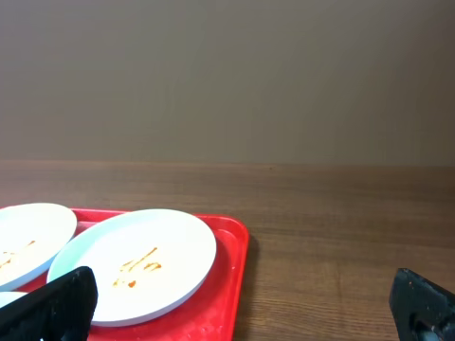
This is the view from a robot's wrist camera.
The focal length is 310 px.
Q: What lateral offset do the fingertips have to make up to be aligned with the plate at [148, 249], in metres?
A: Best guess: 0.121 metres left.
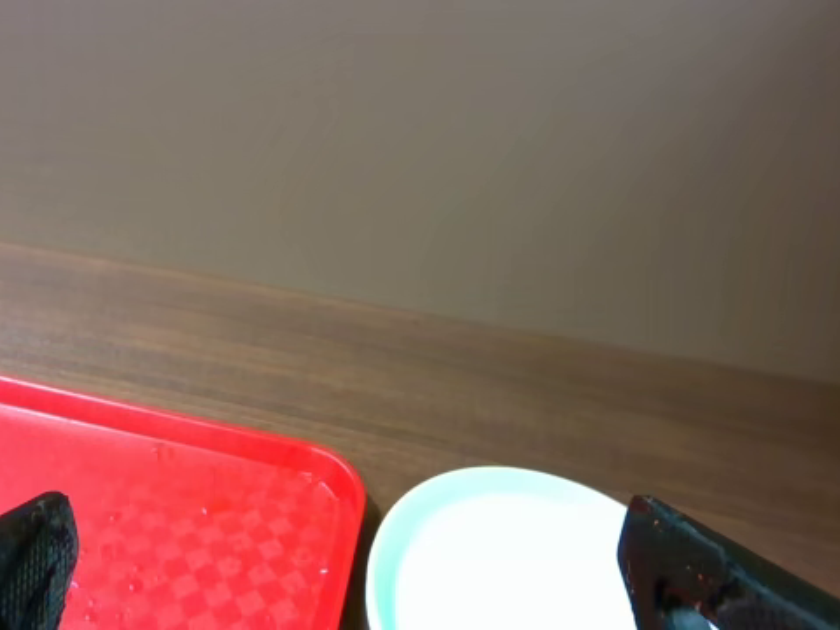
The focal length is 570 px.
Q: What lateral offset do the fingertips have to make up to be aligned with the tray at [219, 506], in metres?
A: Best guess: 0.078 metres left.
